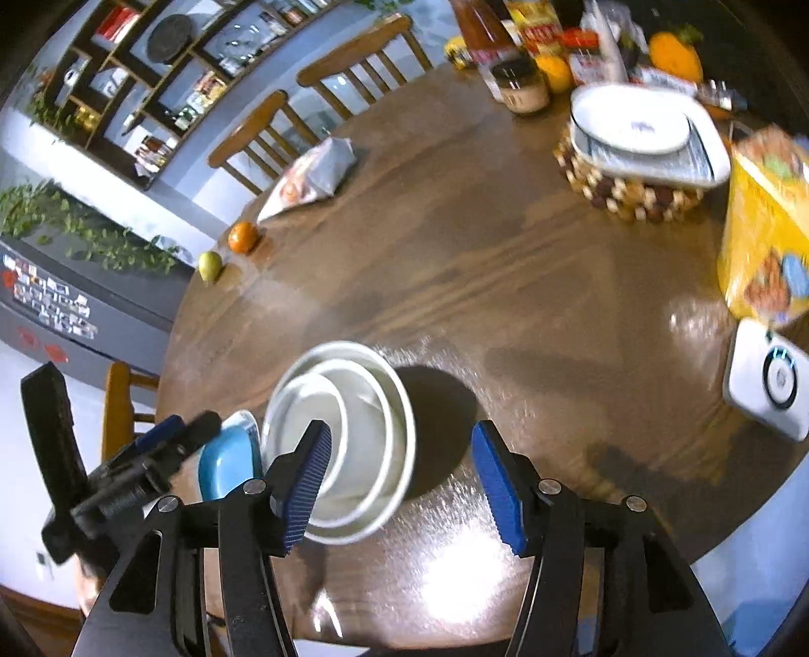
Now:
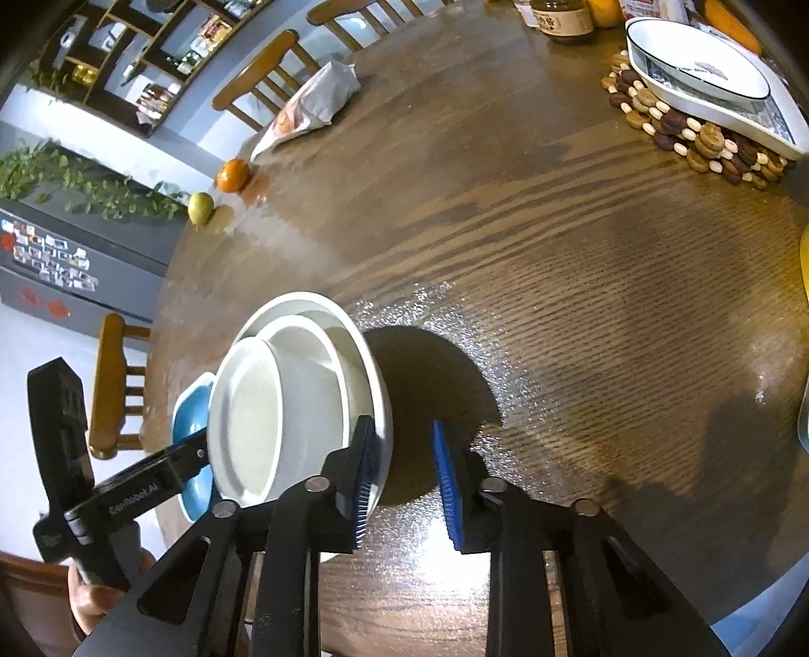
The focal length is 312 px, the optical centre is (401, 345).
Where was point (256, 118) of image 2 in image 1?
[248, 176]
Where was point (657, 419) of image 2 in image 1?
[606, 407]
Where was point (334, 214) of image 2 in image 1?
[346, 277]
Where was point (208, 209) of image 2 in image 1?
[217, 268]
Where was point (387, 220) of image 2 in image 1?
[392, 283]
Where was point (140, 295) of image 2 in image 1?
[138, 347]
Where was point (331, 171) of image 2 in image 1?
[339, 239]
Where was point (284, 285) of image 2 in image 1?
[305, 337]
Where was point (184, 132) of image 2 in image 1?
[179, 187]
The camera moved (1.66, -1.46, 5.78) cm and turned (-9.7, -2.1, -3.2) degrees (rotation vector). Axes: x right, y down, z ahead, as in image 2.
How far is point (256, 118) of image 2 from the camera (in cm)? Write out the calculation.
Match in image 1: (248, 176)
Lens distortion: too large to triangulate
Depth by eye ≈ 103.5 cm
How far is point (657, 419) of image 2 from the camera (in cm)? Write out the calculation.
Match in image 1: (606, 407)
Lens distortion: too large to triangulate
Depth by eye ≈ 10.2 cm
